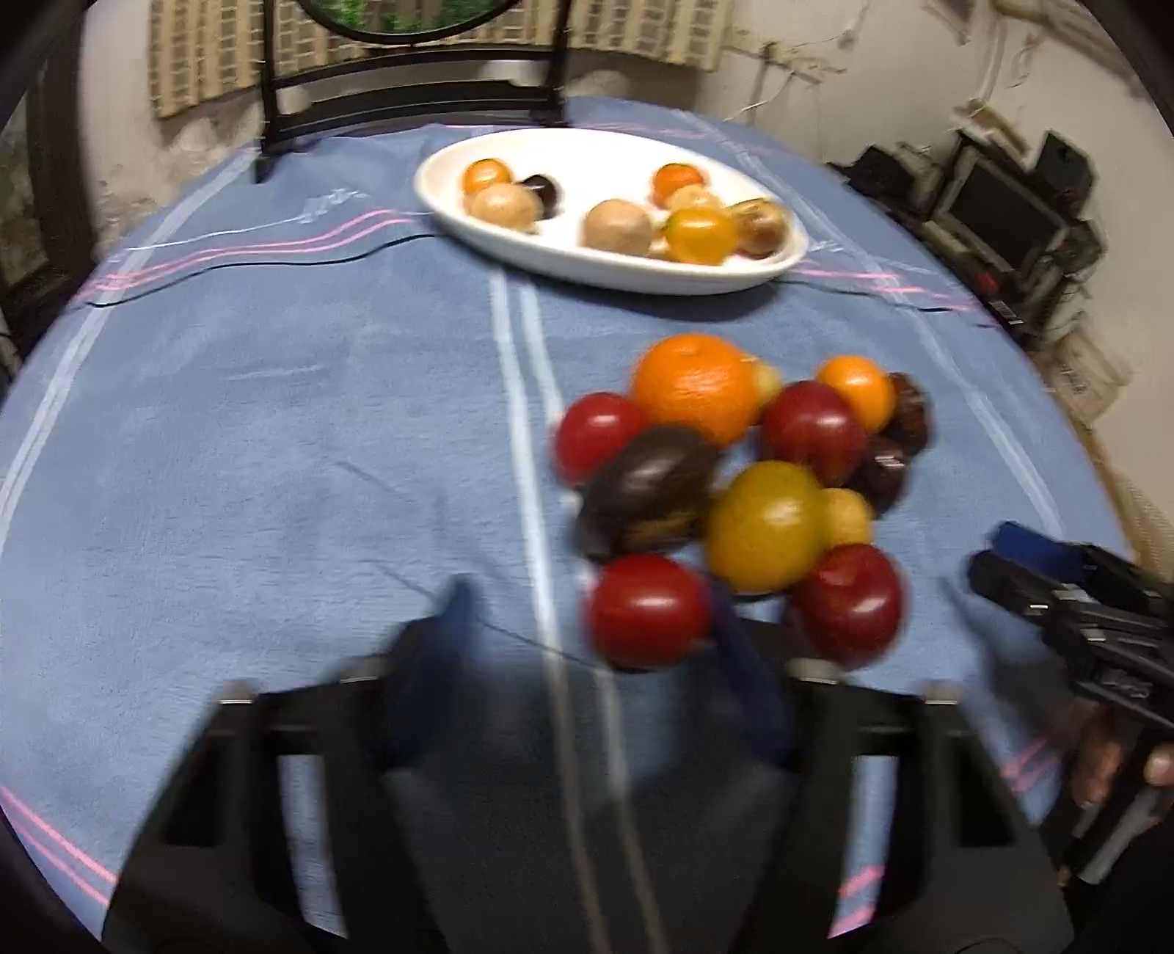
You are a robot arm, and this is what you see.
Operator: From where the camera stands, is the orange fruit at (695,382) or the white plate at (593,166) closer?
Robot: the orange fruit
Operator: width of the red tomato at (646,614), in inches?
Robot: 1.2 inches
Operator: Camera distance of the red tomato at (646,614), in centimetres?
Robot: 10.4 centimetres
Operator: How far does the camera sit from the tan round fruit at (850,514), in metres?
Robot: 0.132 metres
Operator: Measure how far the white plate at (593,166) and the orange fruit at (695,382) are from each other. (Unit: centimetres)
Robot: 28.1 centimetres
